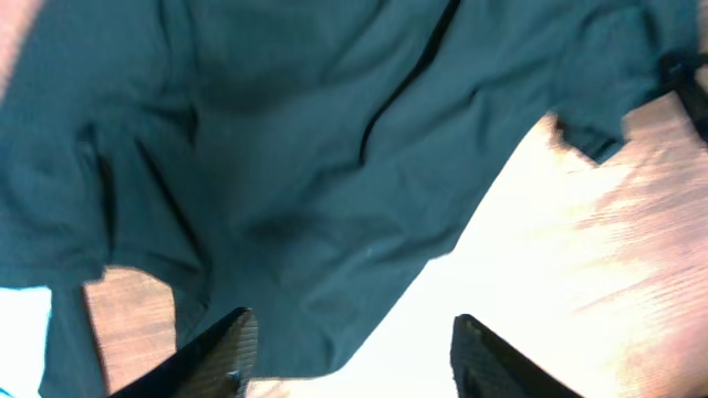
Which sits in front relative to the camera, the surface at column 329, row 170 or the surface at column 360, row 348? surface at column 329, row 170
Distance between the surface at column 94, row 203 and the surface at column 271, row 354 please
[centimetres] 19.3
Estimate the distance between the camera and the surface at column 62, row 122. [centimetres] 24.7
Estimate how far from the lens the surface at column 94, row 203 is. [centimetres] 26.5
